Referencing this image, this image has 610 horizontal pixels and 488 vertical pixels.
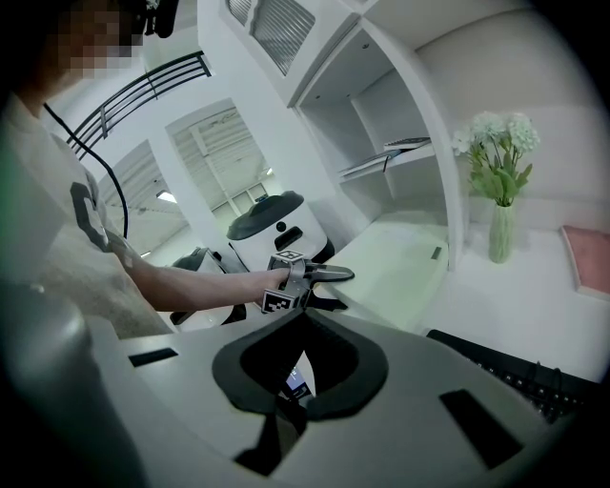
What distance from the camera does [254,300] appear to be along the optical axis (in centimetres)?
26.2

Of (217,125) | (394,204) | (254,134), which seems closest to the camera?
(394,204)

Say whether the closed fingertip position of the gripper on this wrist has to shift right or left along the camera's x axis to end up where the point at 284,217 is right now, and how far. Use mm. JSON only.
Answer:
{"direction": "left", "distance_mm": 104}

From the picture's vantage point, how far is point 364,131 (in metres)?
0.405

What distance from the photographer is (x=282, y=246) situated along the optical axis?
745mm

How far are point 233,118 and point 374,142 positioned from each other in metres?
2.447

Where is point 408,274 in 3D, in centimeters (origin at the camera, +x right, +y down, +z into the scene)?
(19.0, 6.4, 23.0)

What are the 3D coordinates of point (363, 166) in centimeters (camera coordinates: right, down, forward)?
(12.4, -15.9, 27.6)

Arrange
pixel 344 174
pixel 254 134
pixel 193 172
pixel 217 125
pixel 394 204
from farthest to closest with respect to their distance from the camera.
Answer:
pixel 193 172, pixel 217 125, pixel 254 134, pixel 394 204, pixel 344 174

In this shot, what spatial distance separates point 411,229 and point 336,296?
25.8 cm

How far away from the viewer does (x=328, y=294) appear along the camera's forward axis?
1.033ft

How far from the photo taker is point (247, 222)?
0.697 m

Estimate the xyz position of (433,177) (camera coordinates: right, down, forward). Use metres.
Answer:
(0.395, -0.195, 0.339)

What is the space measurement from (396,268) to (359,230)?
21.1cm

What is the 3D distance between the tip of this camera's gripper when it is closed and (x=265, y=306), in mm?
162

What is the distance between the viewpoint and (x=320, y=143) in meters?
0.347

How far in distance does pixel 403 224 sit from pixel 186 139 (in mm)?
2756

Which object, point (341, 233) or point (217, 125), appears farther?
point (217, 125)

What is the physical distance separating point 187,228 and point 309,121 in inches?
208.49

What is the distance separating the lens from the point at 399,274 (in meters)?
0.242

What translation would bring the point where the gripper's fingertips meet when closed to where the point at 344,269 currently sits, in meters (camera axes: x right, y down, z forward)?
(0.092, 0.009, 0.198)

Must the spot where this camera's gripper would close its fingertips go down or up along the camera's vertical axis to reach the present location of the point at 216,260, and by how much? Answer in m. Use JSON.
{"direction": "down", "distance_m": 0.096}

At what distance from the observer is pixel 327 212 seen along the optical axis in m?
1.012

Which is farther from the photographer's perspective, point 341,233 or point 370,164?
point 341,233

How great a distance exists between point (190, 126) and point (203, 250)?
1650mm

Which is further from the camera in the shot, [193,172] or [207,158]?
[193,172]

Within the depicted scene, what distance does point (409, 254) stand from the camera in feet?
0.873
